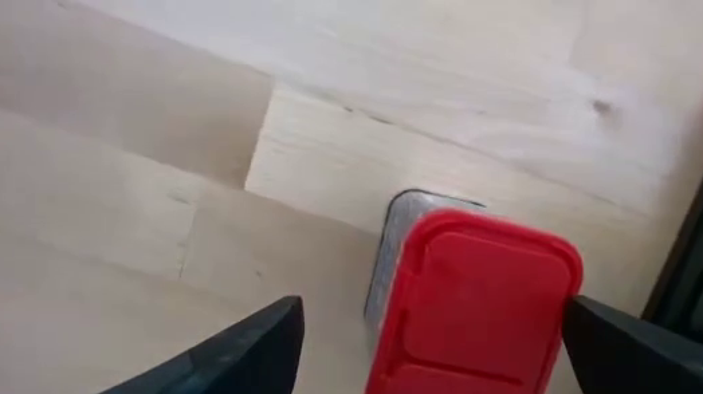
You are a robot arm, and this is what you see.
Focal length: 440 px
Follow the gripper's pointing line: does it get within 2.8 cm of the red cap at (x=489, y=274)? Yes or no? yes
